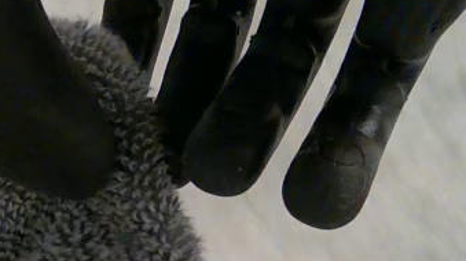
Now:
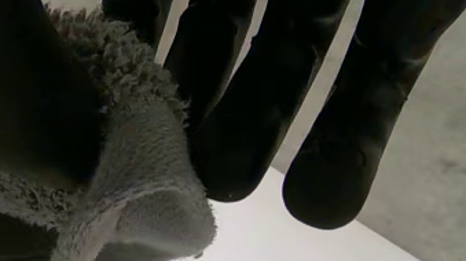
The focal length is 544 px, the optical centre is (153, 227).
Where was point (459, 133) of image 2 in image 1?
out of view
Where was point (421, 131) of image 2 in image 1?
out of view
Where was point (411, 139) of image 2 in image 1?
out of view
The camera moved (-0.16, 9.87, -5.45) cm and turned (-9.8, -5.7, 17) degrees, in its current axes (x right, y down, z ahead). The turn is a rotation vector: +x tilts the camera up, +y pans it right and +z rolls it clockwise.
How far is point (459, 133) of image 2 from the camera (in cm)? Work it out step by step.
In image 1: out of view, so can't triangulate
Estimated depth ≈ 58.0 cm
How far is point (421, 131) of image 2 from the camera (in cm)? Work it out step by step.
In image 1: out of view, so can't triangulate
Estimated depth ≈ 59.4 cm
